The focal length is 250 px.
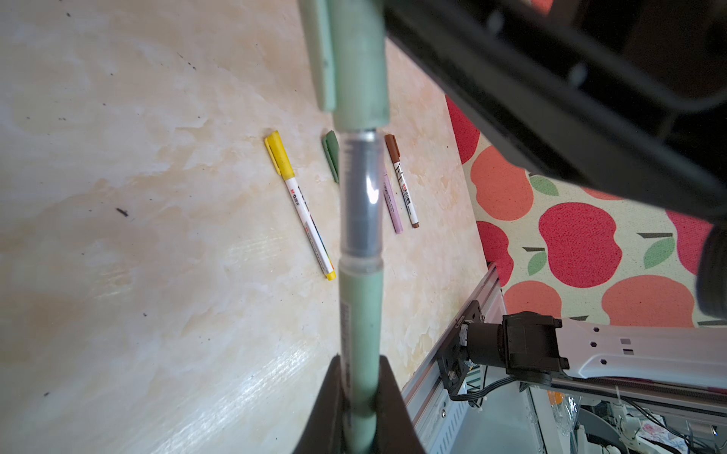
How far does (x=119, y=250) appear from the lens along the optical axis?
0.148 meters

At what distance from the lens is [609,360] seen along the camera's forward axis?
0.307 metres

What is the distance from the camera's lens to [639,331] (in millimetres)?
300

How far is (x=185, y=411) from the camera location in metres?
0.157

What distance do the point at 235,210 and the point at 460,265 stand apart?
447 millimetres

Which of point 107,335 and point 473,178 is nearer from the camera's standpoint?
point 107,335

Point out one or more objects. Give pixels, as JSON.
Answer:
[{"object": "pale green pen cap", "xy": [356, 59]}]

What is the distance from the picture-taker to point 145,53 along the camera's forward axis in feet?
0.578

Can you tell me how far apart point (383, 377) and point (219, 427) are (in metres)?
0.158

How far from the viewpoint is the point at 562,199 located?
22.91 inches

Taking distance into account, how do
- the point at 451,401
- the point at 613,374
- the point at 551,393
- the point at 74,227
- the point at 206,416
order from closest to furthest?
the point at 74,227 → the point at 206,416 → the point at 613,374 → the point at 451,401 → the point at 551,393

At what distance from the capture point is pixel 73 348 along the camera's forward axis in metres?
0.129

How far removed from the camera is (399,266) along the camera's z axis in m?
0.357

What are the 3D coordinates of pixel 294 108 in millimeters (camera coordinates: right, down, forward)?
(-67, -111, 268)

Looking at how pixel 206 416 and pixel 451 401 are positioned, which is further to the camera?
pixel 451 401

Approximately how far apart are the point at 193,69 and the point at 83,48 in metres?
0.060

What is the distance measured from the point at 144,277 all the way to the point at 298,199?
0.410ft

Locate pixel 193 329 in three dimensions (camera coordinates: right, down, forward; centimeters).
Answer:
(-10.8, 6.7, 16.7)
